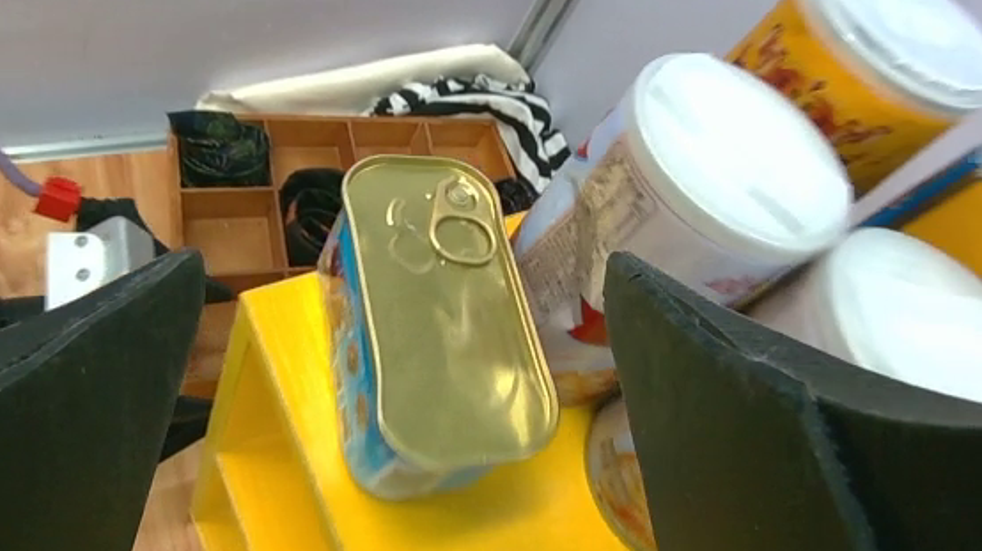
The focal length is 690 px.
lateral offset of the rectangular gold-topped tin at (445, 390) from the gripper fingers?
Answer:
right by 11 mm
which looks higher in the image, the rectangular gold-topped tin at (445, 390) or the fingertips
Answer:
the fingertips
